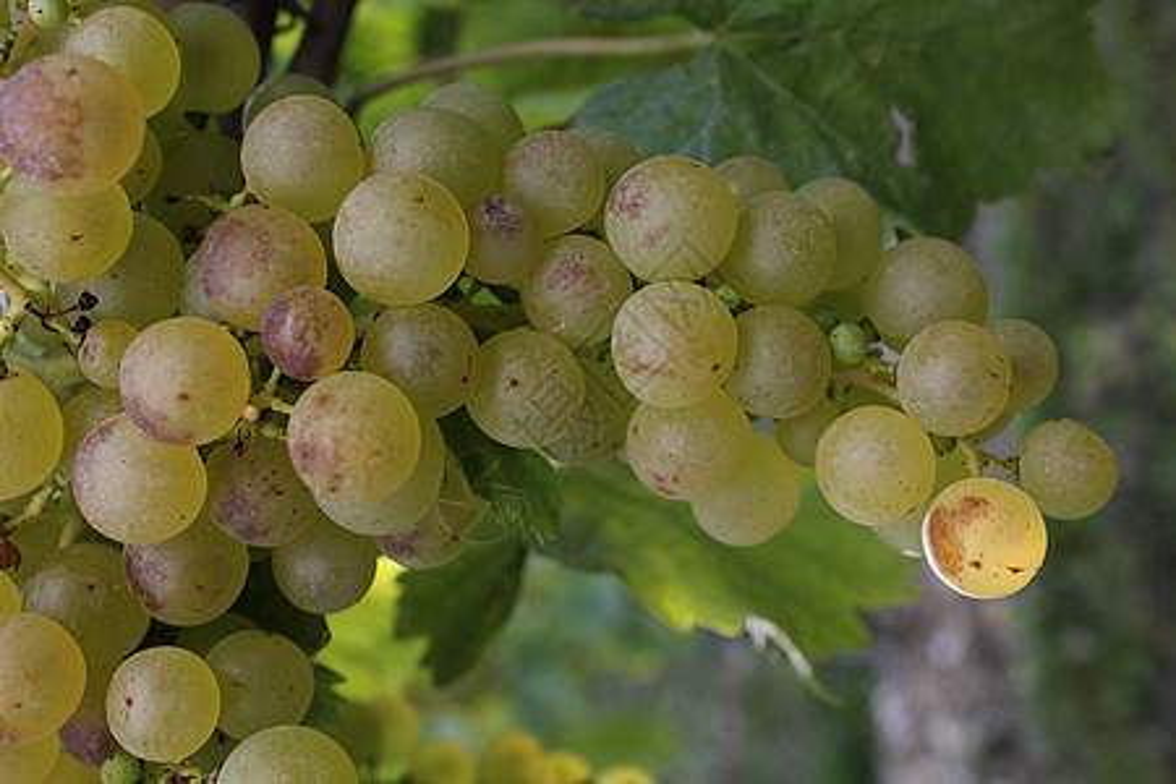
- depth at the grape leaf at [727, 576] (centimeters): 26.8
- the green grape at [401, 239] depth (centimeters): 17.4
- the green grape at [401, 239] grip opening (centimeters): 1.3
- spatial distance the grape leaf at [727, 576] to the green grape at [401, 239] (centimeters): 11.1
